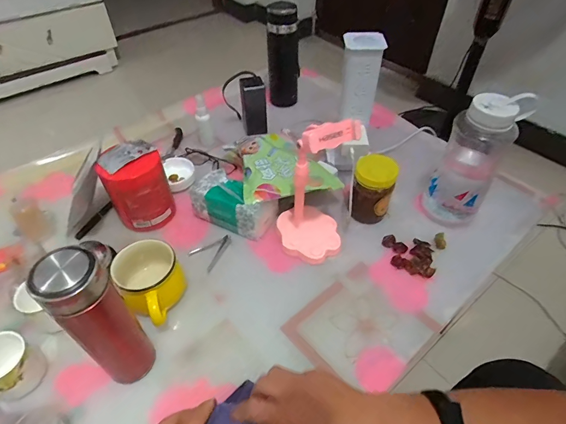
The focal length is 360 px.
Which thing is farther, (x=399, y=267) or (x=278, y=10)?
(x=278, y=10)

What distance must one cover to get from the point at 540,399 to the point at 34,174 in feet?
3.25

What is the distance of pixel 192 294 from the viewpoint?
57.9 centimetres

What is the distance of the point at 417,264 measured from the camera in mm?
619

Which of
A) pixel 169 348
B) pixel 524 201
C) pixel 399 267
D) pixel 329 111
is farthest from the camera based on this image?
pixel 329 111

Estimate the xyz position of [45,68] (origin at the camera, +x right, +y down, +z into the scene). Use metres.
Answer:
(-1.331, -0.803, 2.069)

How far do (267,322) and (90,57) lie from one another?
223.3 centimetres

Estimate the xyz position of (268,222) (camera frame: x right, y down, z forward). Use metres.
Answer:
(-0.027, 0.020, 0.671)

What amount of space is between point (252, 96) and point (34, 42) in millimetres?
1849

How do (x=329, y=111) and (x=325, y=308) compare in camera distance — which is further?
(x=329, y=111)

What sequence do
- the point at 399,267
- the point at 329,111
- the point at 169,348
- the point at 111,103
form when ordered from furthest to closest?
1. the point at 111,103
2. the point at 329,111
3. the point at 399,267
4. the point at 169,348

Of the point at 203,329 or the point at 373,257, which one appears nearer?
the point at 203,329

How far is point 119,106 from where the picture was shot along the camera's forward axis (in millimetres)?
2420

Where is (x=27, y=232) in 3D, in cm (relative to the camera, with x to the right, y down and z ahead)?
(-43.6, 3.5, 62.6)

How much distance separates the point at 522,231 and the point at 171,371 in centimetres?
73.6

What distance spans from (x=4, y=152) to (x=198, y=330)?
2.27 meters

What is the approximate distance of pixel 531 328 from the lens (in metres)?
1.19

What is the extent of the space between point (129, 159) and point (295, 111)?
631mm

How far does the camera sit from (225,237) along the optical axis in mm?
648

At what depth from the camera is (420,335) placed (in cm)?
54.0

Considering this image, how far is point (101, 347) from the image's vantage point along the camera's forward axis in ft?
1.35

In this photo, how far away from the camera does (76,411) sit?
464 mm

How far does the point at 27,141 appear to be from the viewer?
7.284ft
